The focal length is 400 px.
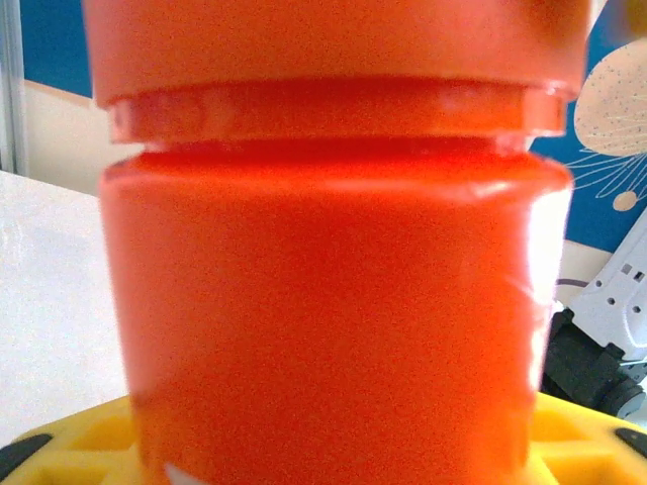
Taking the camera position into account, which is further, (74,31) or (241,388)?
(74,31)

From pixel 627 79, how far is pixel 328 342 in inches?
26.80

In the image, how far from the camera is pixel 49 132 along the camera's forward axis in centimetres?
61.0

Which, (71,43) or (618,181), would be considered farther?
(618,181)

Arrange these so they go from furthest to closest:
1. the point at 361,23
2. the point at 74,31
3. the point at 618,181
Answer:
the point at 618,181 → the point at 74,31 → the point at 361,23

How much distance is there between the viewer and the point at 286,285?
0.154 ft

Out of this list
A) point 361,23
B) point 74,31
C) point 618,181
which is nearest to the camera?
point 361,23

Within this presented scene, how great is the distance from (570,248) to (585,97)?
0.805ft

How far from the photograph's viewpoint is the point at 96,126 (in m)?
0.60

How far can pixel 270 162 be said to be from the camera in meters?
0.05

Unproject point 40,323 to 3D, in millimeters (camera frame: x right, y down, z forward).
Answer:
(-266, 77, 370)

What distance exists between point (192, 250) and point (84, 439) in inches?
1.62

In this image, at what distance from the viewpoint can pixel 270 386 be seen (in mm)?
49

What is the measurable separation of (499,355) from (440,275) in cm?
1.5

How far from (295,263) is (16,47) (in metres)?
0.72

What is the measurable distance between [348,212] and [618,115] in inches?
26.90

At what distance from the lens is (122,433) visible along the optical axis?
0.227 feet

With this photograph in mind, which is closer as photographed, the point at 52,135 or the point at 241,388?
the point at 241,388

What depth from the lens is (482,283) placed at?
0.05 m

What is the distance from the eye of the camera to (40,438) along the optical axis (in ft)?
0.20

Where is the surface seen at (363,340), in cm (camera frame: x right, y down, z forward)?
(0.5, 1.2, 4.8)

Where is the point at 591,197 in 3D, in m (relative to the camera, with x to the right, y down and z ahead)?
(0.419, -0.069, 0.616)

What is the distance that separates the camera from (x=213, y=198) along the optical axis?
0.05m
